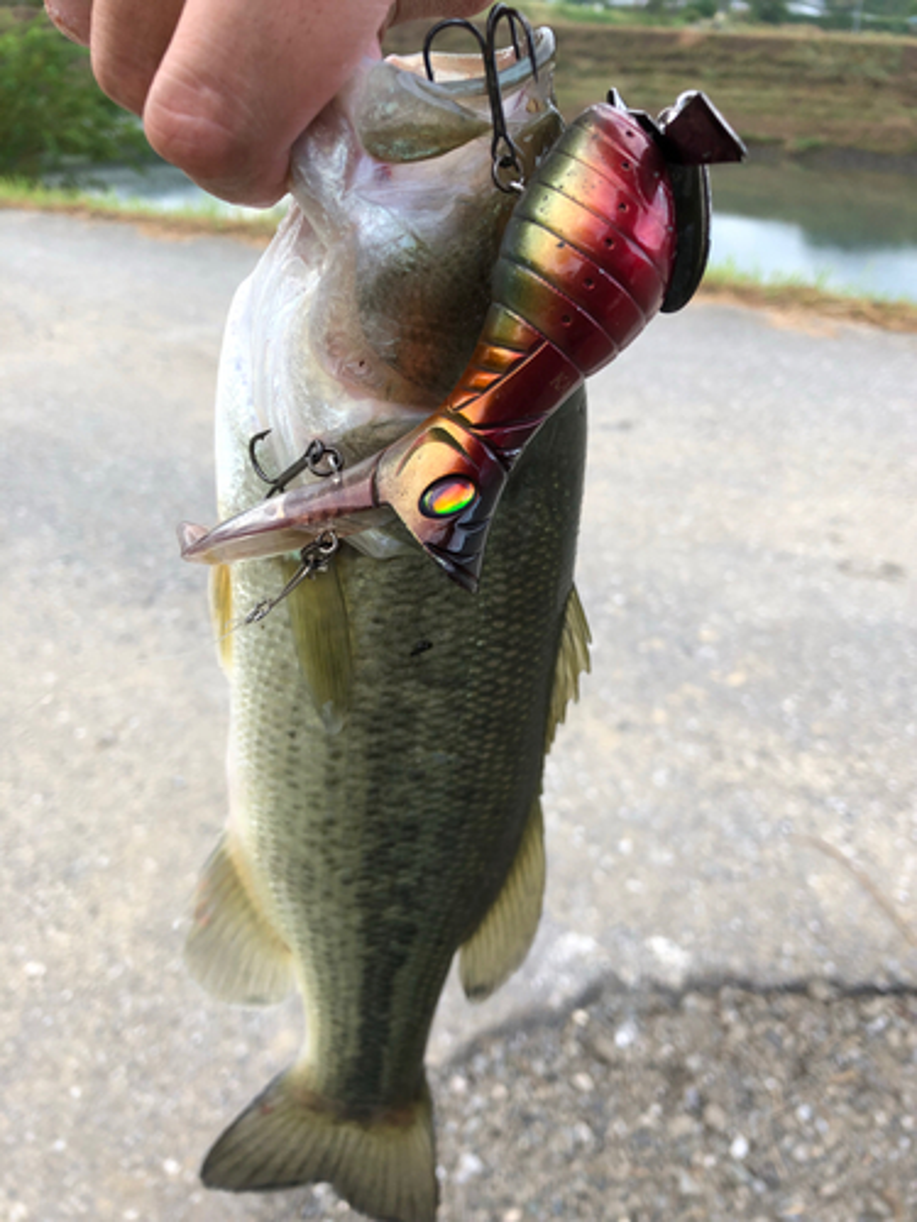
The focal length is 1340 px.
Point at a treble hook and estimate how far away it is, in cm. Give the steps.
Position in the image: (297, 465)
Endpoints: (253, 465), (343, 460)
Size in the image = sqrt((343 - 253)^2 + (465 - 460)^2) = 90 px
Real size ≈ 1.7 cm
Depth = focal length * real size / size in the image = 1340 * 1.7 / 90 = 25.3 cm
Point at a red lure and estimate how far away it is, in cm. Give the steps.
Position in the image: (531, 333)
Endpoints: (233, 558), (717, 113)
Size in the image = sqrt((717 - 233)^2 + (558 - 113)^2) = 657 px
Real size ≈ 10.3 cm
Depth = focal length * real size / size in the image = 1340 * 10.3 / 657 = 21.0 cm
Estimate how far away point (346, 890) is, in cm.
34.6
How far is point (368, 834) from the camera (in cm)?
33.3
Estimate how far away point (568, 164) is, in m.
0.21
